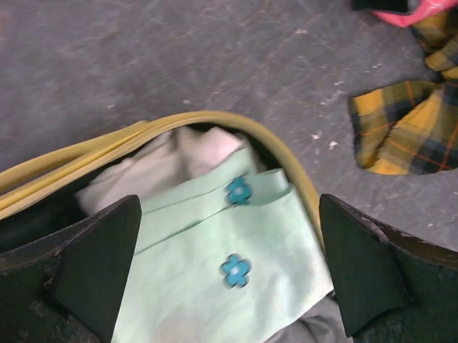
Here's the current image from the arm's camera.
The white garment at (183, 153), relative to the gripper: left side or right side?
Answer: left
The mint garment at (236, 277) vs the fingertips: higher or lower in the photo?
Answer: lower
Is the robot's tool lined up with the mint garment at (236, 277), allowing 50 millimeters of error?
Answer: no
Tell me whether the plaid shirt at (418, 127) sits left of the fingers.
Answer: no
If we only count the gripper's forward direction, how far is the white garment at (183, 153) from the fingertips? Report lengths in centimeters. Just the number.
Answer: 7.9
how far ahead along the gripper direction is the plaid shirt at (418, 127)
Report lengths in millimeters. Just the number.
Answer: 195
